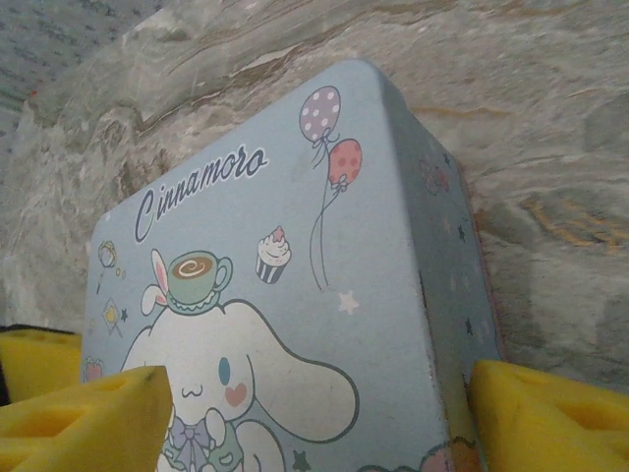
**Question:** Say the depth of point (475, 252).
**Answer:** 13.9 cm

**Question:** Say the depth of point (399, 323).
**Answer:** 8.5 cm

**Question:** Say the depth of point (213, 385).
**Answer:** 12.0 cm

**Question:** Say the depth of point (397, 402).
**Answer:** 8.2 cm

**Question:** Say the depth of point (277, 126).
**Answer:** 12.2 cm

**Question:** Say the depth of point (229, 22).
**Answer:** 30.1 cm

